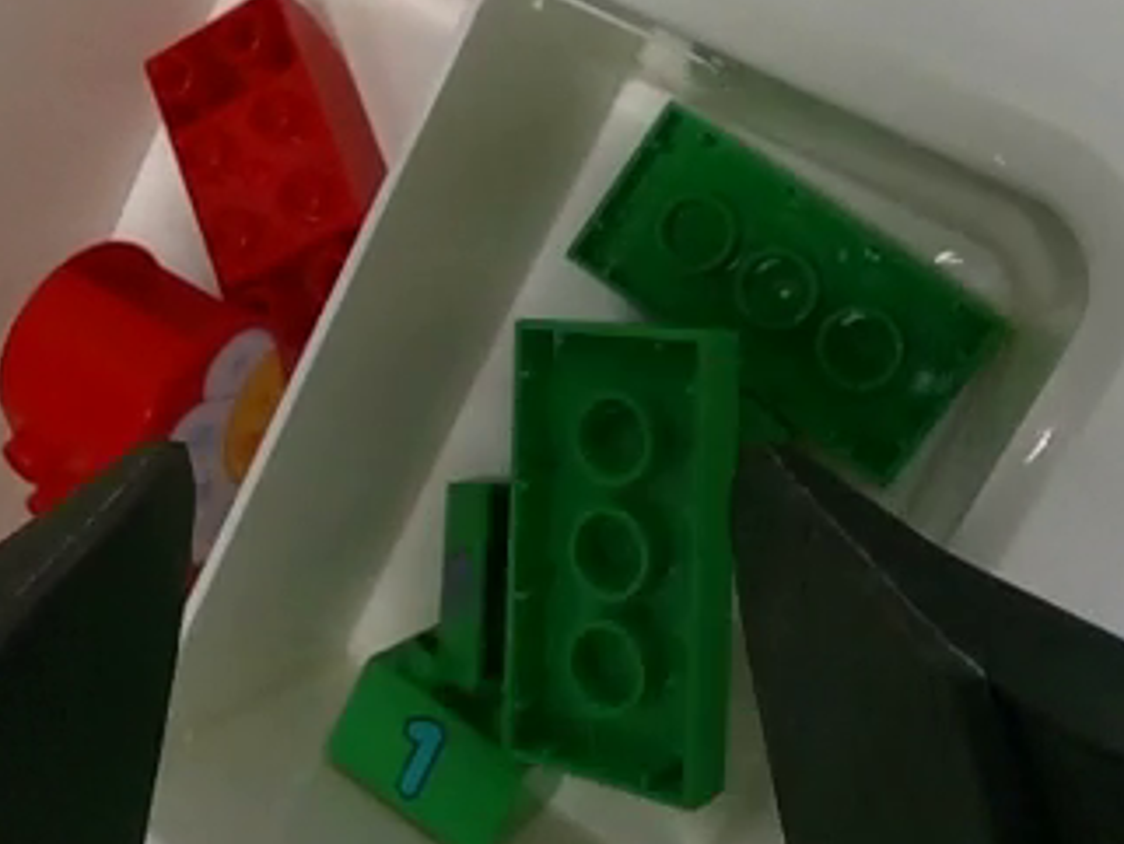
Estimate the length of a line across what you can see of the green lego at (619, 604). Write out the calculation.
Actual span ≈ 6.5 cm
Endpoints: (612, 783), (631, 328)
Span in pixels = √((631 − 612)² + (783 − 328)²) = 455 px
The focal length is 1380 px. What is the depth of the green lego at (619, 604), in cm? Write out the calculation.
Depth = focal length × actual span ÷ span in pixels = 1380 × 6.5 ÷ 455 = 19.7 cm
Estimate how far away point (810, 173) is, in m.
0.23
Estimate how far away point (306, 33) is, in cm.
25.4
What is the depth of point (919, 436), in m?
0.20
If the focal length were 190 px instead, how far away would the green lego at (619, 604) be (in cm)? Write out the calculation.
Depth = focal length × actual span ÷ span in pixels = 190 × 6.5 ÷ 455 = 2.7 cm
